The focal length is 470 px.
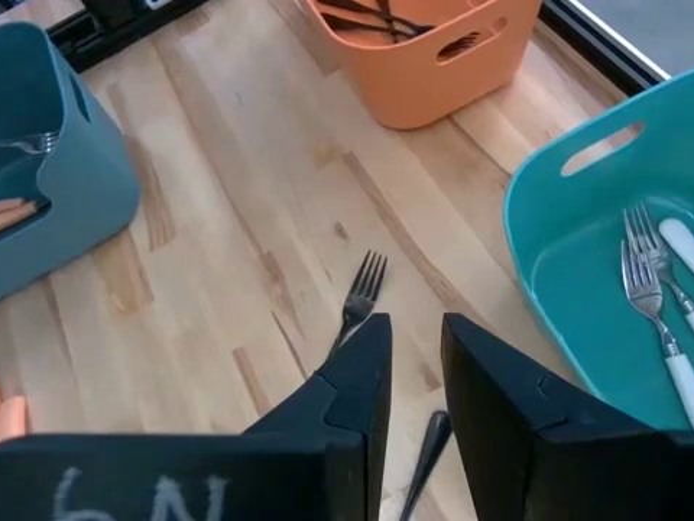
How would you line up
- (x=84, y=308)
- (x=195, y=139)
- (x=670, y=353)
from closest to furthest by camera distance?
1. (x=670, y=353)
2. (x=84, y=308)
3. (x=195, y=139)

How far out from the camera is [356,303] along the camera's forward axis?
14.85 inches

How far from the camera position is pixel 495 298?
35.3cm

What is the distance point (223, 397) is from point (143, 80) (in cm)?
37.7

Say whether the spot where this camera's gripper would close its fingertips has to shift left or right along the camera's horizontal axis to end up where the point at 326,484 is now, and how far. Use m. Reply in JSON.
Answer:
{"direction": "left", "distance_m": 0.020}

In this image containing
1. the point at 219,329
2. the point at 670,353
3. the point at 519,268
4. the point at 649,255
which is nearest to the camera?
the point at 519,268

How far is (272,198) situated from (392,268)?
134mm

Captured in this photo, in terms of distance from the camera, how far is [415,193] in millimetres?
403

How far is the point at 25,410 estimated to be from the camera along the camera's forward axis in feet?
1.35

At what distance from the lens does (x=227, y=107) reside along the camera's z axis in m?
0.50

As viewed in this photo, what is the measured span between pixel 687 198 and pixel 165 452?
405mm

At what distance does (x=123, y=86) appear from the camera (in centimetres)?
54.7

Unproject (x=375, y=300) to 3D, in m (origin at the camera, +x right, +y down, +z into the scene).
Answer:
(0.023, 0.031, 0.375)

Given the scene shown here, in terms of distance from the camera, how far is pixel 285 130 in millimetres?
465

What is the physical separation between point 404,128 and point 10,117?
1.299 ft

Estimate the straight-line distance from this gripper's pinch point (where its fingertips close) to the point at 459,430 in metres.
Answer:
0.02

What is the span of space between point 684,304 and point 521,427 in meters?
0.32

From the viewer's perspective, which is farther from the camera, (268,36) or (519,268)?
(268,36)

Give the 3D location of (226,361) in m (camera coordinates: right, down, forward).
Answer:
(-0.096, 0.081, 0.387)

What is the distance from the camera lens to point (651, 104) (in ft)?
0.86

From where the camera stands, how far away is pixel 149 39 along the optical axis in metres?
0.57

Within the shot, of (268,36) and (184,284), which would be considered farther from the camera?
(268,36)

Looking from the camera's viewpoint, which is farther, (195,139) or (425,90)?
(195,139)

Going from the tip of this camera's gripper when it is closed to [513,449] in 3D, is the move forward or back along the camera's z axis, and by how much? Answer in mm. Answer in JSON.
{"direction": "back", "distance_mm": 42}

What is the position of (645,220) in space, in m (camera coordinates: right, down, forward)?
(0.226, -0.030, 0.338)

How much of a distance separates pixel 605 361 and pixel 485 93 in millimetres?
249

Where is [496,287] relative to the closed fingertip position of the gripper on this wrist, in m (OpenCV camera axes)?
(0.098, 0.003, 0.247)
